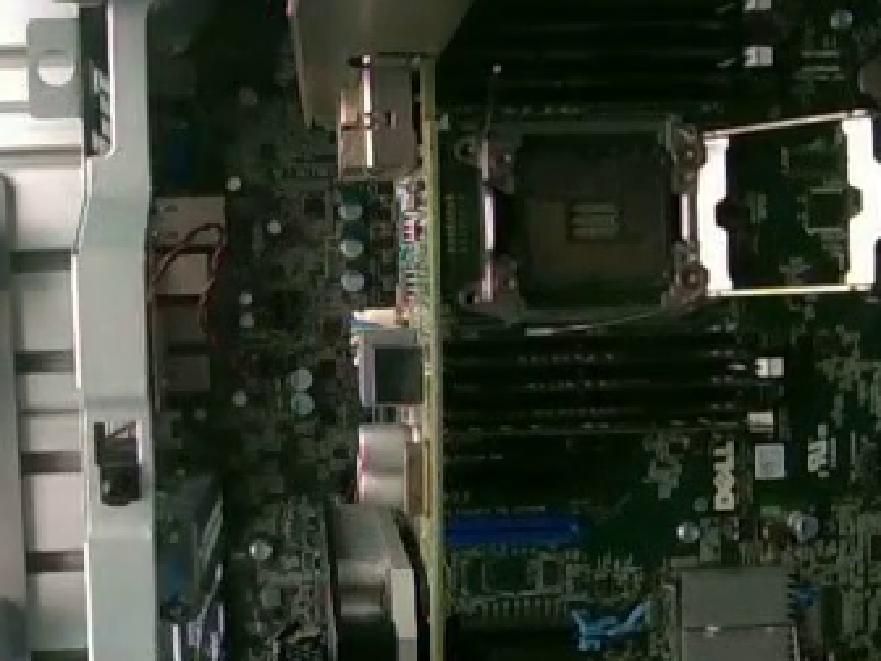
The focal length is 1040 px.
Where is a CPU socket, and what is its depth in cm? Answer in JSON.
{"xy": [588, 203], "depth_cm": 39.1}
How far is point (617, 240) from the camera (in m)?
0.392
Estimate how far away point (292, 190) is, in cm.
39.0
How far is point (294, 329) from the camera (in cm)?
39.1
